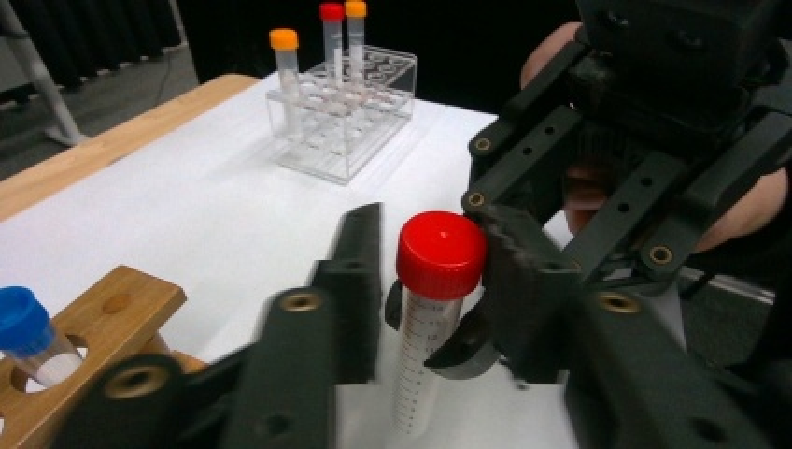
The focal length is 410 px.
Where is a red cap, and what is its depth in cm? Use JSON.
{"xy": [441, 255], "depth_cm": 8.6}
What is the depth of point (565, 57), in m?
0.146
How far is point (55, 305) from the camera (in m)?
0.264
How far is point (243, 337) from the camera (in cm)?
25.2
